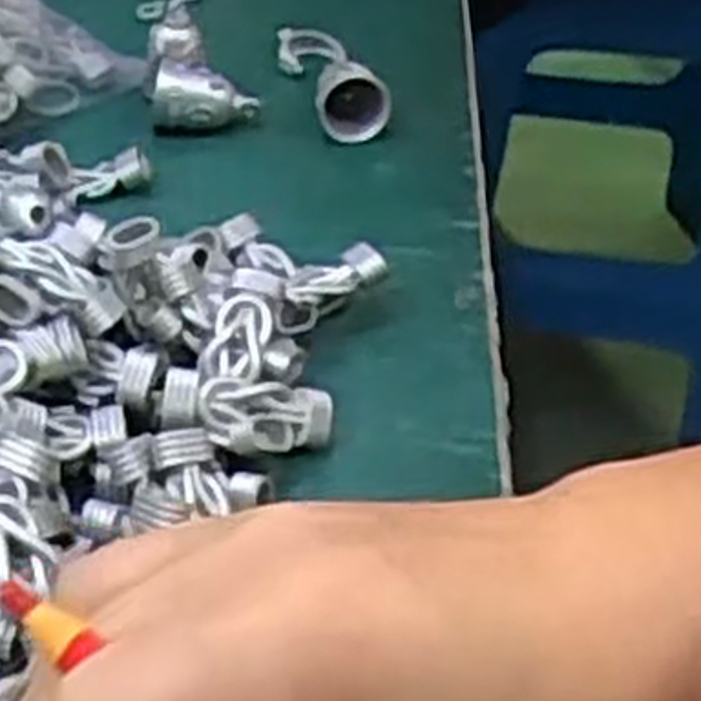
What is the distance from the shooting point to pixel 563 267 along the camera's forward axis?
1.308 meters

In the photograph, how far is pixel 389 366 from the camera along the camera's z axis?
0.396 m

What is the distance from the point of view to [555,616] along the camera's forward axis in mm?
253

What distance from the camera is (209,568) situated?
25.2 centimetres

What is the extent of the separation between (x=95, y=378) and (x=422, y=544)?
0.134 m

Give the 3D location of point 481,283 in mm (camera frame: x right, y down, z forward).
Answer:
(39, -20, 423)

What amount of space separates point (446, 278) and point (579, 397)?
91.7cm

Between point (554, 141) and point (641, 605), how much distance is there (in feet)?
4.468

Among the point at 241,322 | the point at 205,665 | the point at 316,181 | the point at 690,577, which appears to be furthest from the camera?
the point at 316,181

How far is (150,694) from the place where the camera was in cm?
22.9

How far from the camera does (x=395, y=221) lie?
44.9 cm

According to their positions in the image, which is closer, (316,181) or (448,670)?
(448,670)

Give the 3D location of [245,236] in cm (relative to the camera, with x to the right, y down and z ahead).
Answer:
(-3.2, -3.5, 42.6)

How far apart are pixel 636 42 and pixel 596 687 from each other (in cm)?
100.3

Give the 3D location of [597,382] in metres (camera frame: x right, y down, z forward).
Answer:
(0.228, 0.028, 1.322)

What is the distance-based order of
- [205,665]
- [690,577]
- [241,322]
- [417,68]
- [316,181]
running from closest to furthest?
[205,665] → [690,577] → [241,322] → [316,181] → [417,68]

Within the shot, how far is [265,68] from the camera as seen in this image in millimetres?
517

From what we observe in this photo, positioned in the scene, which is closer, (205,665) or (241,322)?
(205,665)

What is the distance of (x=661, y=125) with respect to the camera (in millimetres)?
1575

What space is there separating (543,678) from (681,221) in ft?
4.846

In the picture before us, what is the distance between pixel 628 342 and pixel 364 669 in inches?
43.98

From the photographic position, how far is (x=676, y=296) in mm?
1320

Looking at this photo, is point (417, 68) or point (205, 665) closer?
point (205, 665)
